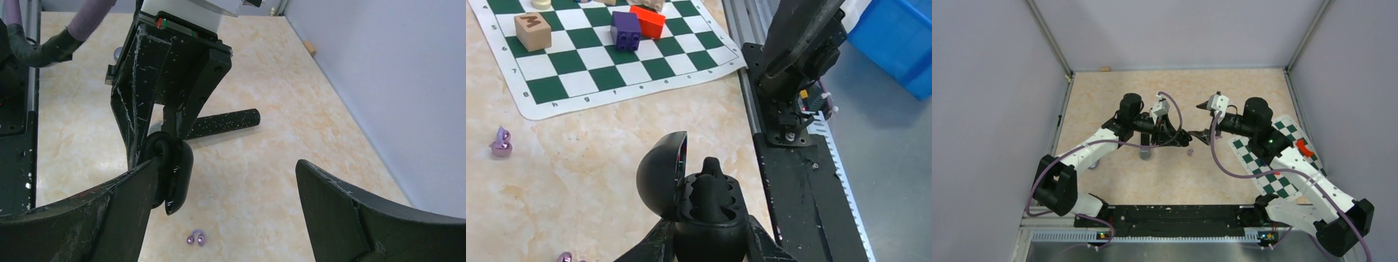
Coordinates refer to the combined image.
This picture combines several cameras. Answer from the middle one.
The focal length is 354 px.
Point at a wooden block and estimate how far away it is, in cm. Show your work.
Pixel: (534, 31)
Edge pixels: (517, 34), (550, 28)
Size in the image = sqrt((550 - 517)**2 + (34 - 28)**2) = 34 px
Actual size ~ 4.0 cm
Depth = focal length * actual size / size in the image = 354 * 4.0 / 34 = 41.6 cm
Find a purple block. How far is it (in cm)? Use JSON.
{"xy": [625, 28], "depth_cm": 45.8}
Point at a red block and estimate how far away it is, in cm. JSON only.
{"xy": [648, 20], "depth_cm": 48.9}
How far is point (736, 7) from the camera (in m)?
0.619
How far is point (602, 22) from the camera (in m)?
0.493
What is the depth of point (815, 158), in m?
0.489
